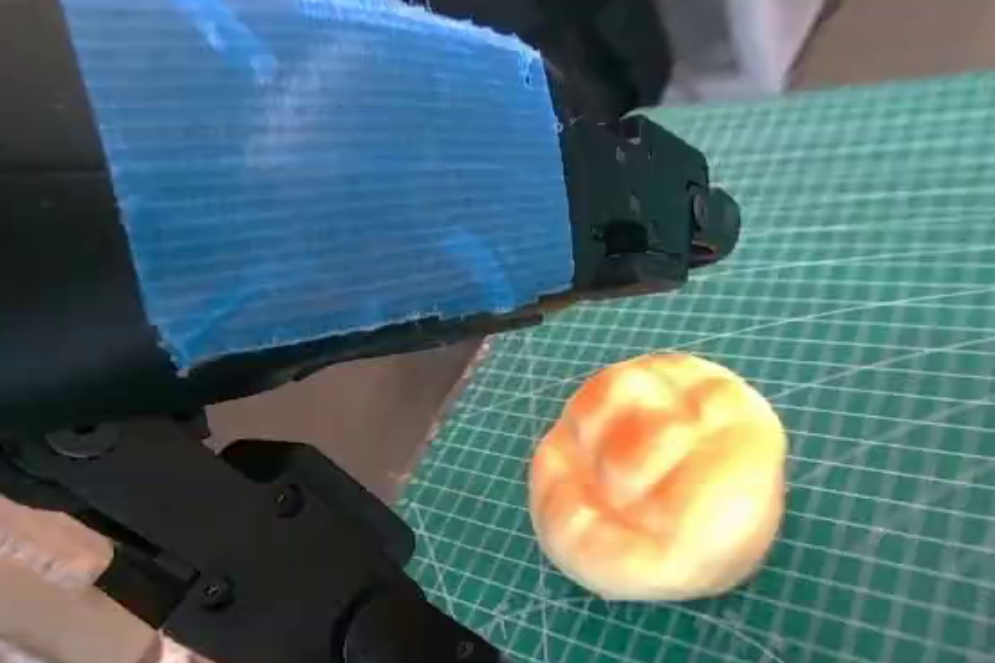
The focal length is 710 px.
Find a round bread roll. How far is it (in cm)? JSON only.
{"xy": [660, 466], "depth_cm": 18.9}
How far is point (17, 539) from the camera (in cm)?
52.4
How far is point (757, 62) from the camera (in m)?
1.48
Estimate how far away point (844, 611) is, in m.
0.19
